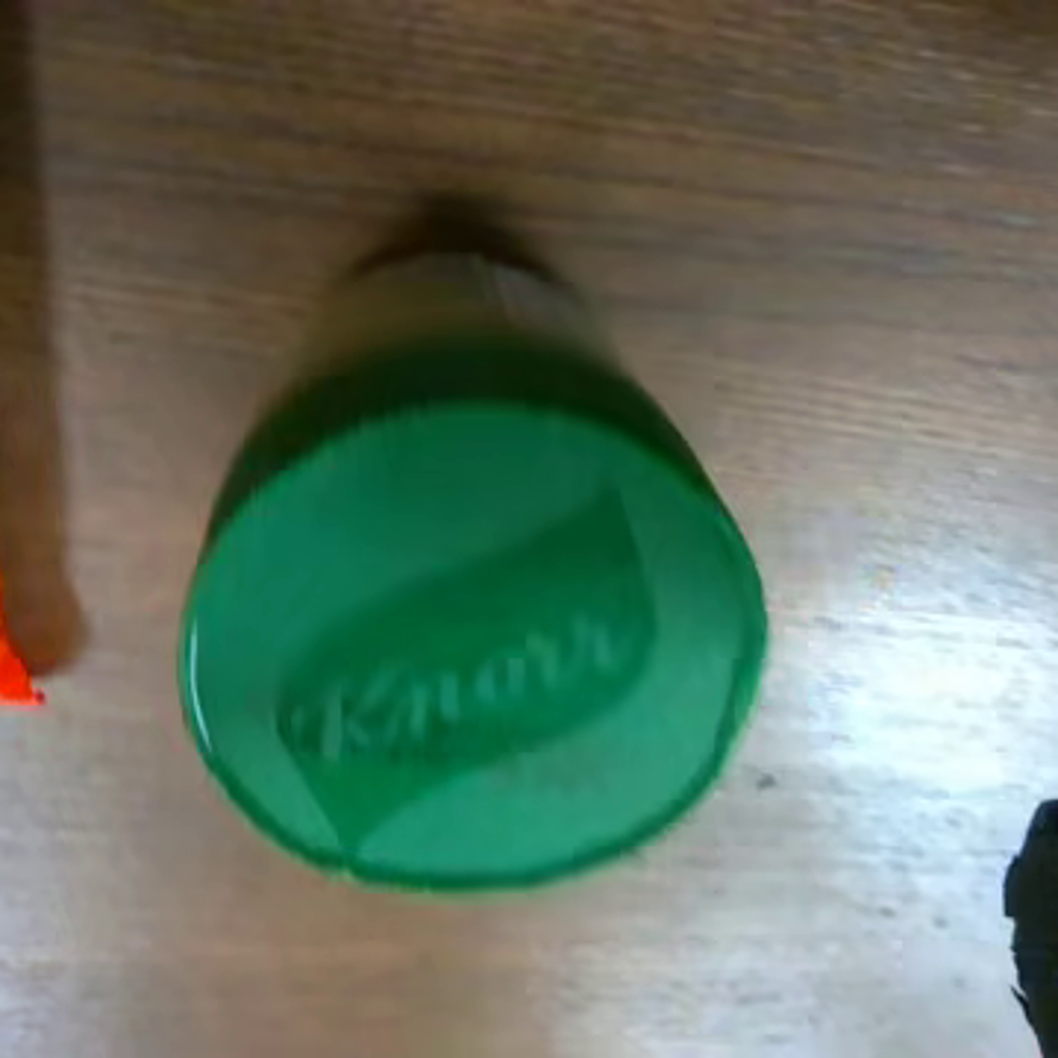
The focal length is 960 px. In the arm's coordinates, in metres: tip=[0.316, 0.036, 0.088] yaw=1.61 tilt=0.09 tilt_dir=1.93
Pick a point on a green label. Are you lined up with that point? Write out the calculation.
Green label: at (477, 662)
Going straight down, the gripper lands at: (507, 756)
Error right in the picture ≈ -0.003 m
Error up in the picture ≈ 0.013 m
Picture right, in the arm's axes = (cos(yaw), sin(yaw)) = (cos(1.61), sin(1.61)) = (-0.039, 0.999)
Picture up, in the arm's axes = (-sin(yaw), cos(yaw)) = (-0.999, -0.039)
Move = error right × picture right + error up × picture up = -0.003 × (-0.039, 0.999) + 0.013 × (-0.999, -0.039) = (-0.013, -0.004) m
New position = tip + move = (0.316, 0.036) + (-0.013, -0.004) = (0.303, 0.032) m
Length of the move = √((-0.013)² + (-0.004)²) = 0.014 m
Lined up (within 0.02 m)? 0.014 < 0.02, so yes
